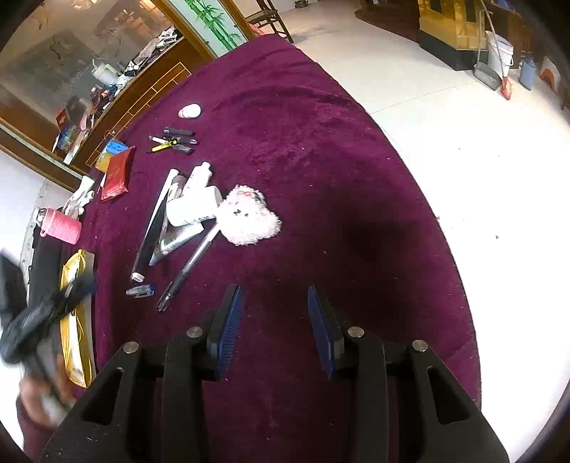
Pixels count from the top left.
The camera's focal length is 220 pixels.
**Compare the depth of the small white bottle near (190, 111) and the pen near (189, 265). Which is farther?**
the small white bottle

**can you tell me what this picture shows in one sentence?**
a robot gripper's black fingers reach over a table with a dark purple cloth, where small items like a crumpled white thing, a white box and some pen-like sticks are scattered.

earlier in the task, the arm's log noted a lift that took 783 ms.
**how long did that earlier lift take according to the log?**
783 ms

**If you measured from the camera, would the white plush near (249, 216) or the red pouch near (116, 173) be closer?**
the white plush

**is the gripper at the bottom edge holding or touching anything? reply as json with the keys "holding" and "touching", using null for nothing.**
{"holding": null, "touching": null}

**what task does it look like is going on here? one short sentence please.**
it looks like a robot is picking up or sorting small items on a table.

